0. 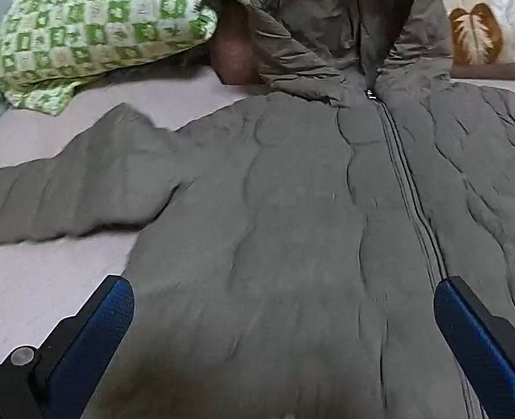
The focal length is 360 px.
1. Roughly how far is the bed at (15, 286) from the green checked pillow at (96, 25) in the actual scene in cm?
42.7
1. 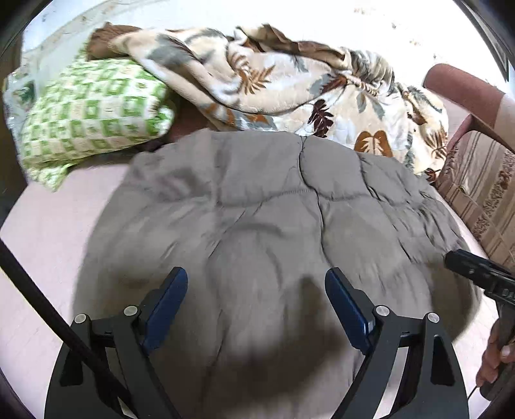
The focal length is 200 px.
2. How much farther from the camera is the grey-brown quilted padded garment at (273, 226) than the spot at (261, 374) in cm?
6.5
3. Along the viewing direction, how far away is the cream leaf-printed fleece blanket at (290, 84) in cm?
34.7
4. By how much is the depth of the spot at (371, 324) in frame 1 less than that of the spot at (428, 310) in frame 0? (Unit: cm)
14.8
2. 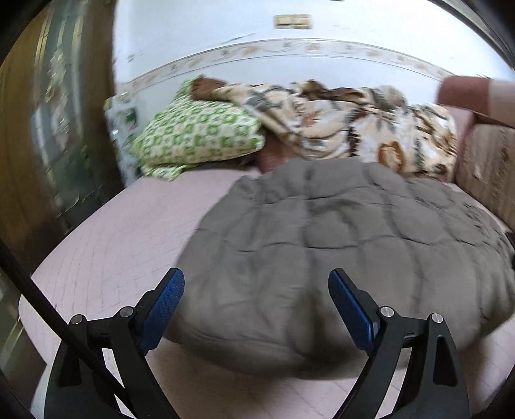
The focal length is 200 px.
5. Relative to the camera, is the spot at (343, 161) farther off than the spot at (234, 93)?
no
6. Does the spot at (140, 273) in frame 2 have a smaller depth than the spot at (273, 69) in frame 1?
yes
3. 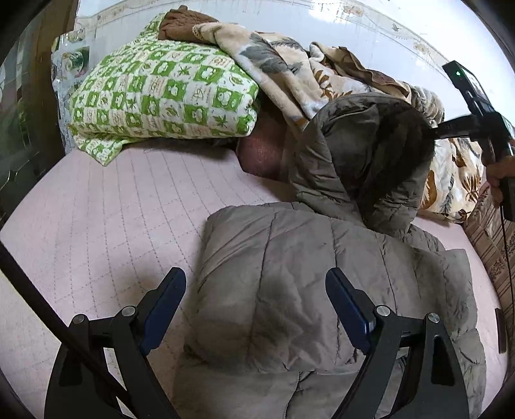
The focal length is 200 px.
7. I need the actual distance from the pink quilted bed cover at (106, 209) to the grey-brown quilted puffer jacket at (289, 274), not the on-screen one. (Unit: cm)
29.9
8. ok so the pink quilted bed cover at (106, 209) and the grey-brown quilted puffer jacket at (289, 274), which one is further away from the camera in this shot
pink quilted bed cover
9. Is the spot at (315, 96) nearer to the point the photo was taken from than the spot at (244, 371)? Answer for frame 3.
no
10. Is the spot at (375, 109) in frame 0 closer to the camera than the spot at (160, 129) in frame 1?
no
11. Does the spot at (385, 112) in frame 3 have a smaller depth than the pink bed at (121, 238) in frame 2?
yes
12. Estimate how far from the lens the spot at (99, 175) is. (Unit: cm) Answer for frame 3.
31.1
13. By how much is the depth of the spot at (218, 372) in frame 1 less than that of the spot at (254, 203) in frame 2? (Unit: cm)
18.6
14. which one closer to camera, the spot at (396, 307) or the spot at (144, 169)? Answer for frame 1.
spot at (396, 307)
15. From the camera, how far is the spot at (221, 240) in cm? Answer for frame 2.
21.0
